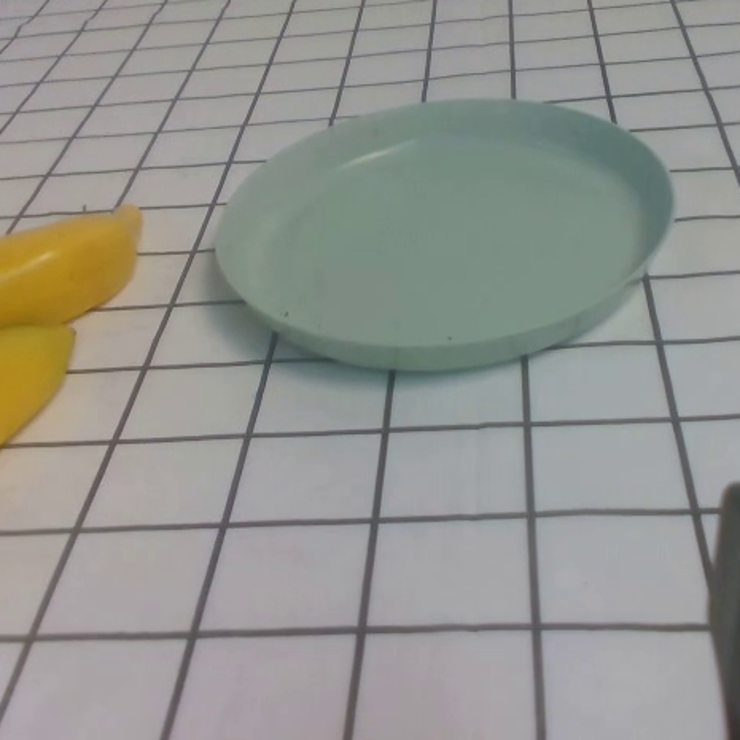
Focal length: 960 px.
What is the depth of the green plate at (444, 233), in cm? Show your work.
True size ≈ 18.7 cm
Edge pixels: (217, 236), (664, 236)
Size in pixels = 664 - 217 = 447 px
Distance = focal length · true size / size in pixels = 960 · 18.7 / 447 = 40.2 cm
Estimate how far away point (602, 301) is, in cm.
35.7
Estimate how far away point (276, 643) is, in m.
0.28
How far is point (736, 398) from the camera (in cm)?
33.3
